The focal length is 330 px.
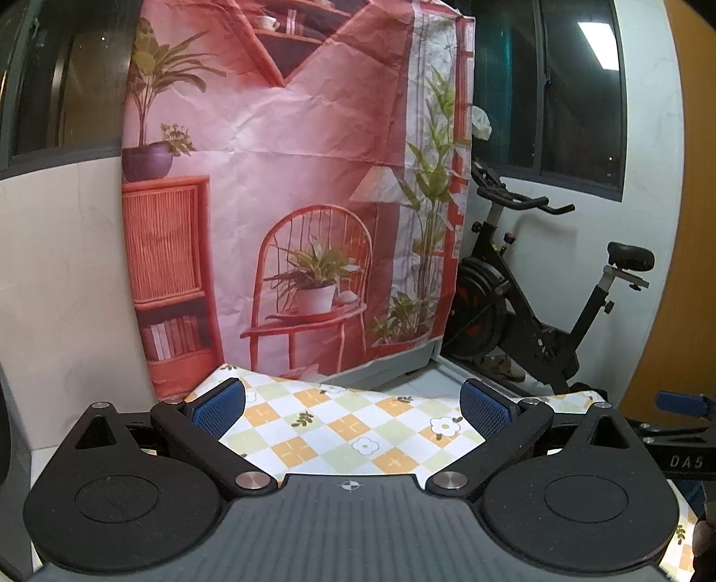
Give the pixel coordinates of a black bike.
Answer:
(530, 341)

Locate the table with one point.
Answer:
(340,430)

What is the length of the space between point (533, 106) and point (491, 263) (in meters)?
0.98

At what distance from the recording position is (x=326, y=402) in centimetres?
61.6

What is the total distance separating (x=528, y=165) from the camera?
1.52 metres

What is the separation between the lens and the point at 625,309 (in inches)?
44.24

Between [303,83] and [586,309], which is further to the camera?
[586,309]

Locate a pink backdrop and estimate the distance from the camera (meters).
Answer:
(291, 179), 0.844 meters

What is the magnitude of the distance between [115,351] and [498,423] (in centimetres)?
120.1

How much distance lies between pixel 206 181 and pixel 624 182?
5.246 ft

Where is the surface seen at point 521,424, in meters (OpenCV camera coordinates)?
(0.047, 0.033, 0.079)

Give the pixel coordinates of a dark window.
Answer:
[577, 90]

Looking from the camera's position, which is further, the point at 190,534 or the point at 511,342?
the point at 511,342

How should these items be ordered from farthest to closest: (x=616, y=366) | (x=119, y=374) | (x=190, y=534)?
(x=616, y=366) > (x=119, y=374) > (x=190, y=534)

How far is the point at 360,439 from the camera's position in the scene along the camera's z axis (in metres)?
0.53

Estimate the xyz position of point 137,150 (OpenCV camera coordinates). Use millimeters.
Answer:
(-473, -338, 575)

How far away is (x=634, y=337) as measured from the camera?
3.606 ft

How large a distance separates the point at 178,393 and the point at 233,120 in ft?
2.41

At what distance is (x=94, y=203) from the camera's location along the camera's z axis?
0.76m

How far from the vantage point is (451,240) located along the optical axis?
1.35 metres

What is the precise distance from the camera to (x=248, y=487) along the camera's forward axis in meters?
0.06
